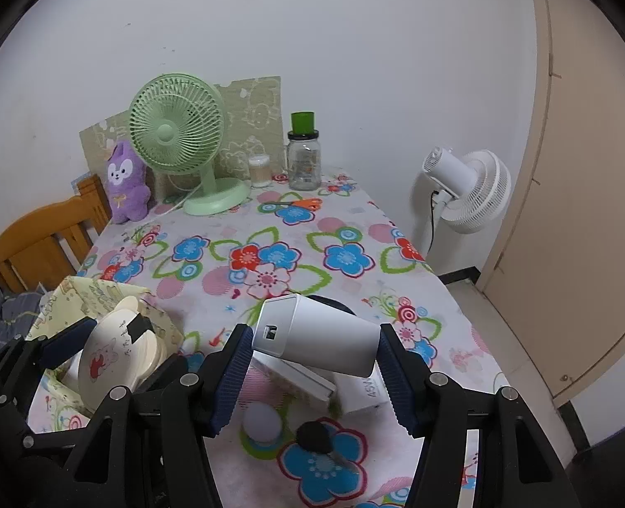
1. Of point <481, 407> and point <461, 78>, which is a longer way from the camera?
point <461, 78>
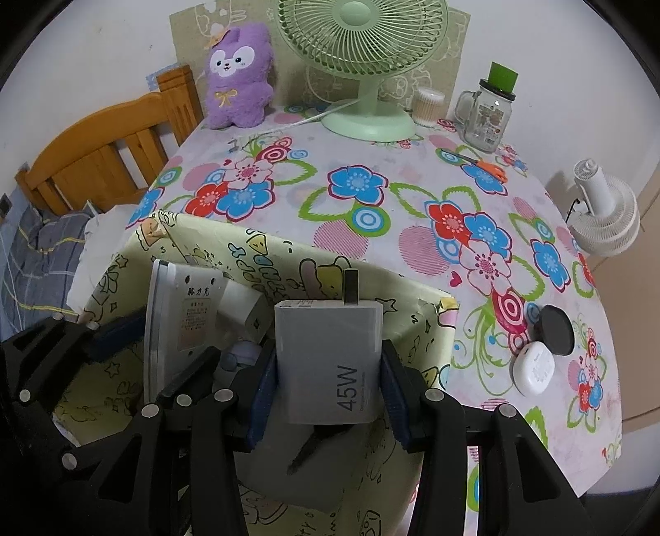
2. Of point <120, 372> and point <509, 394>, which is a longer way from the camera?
point <509, 394>
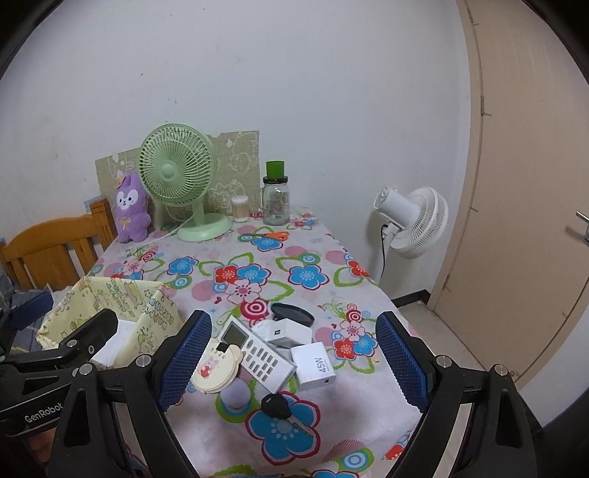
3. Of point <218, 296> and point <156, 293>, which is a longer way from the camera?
point <218, 296>
